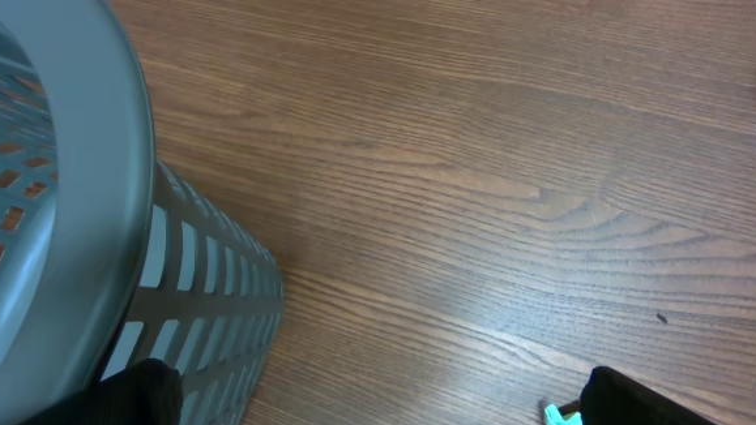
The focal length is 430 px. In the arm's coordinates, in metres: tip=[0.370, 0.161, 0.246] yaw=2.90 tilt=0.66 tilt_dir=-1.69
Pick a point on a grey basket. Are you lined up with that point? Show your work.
Grey basket: at (105, 256)
Going straight down, the gripper lands at: (403, 339)
Offset right in the image ≈ -0.048 m
Offset up in the image ≈ 0.025 m
Image right, in the arm's axes = (cos(yaw), sin(yaw)) = (cos(2.90), sin(2.90)) = (-0.971, 0.239)
Image up, in the arm's axes = (-sin(yaw), cos(yaw)) = (-0.239, -0.971)
Move = offset right × image right + offset up × image up = -0.048 × (-0.971, 0.239) + 0.025 × (-0.239, -0.971) = (0.041, -0.036) m
New position = tip + move = (0.370, 0.161) + (0.041, -0.036) = (0.411, 0.125) m
Length of the move = √(0.041² + (-0.036)²) = 0.055 m
Lined up (within 0.02 m)? 0.055 ≥ 0.02, so no
